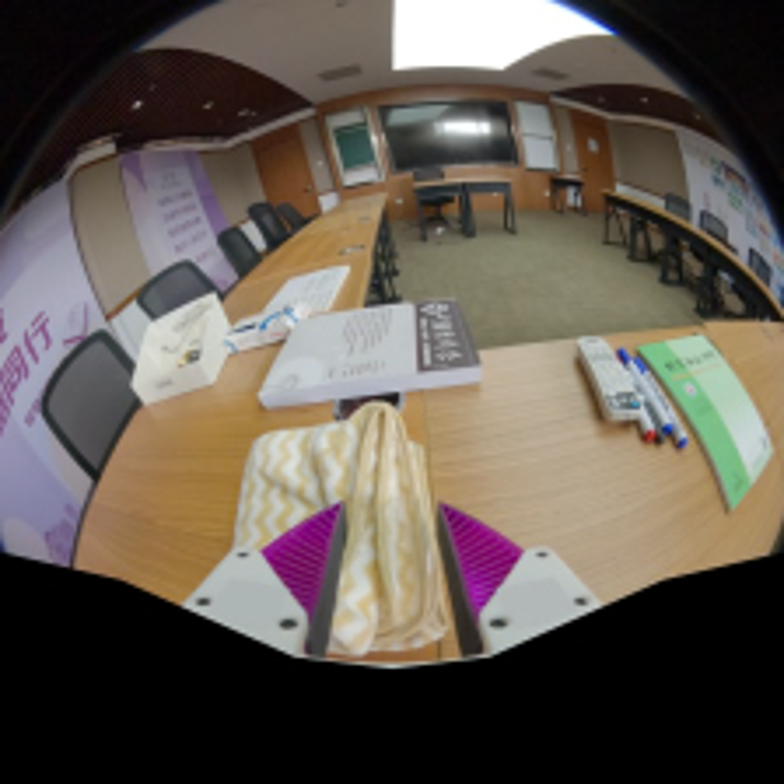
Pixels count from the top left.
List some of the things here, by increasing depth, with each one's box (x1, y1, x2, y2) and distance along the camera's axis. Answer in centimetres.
marker pen: [637, 406, 658, 444]; 23.5 cm
wooden desk: [74, 196, 424, 606]; 27.4 cm
thick white book: [259, 298, 483, 410]; 39.6 cm
white tissue box: [133, 294, 231, 406]; 49.7 cm
black office chair: [136, 259, 220, 318]; 117.9 cm
black office chair: [217, 228, 262, 280]; 150.8 cm
black office chair: [248, 203, 290, 252]; 204.1 cm
black office chair: [276, 203, 315, 234]; 264.8 cm
wooden desk: [413, 178, 518, 242]; 293.7 cm
black office chair: [413, 168, 455, 224]; 360.0 cm

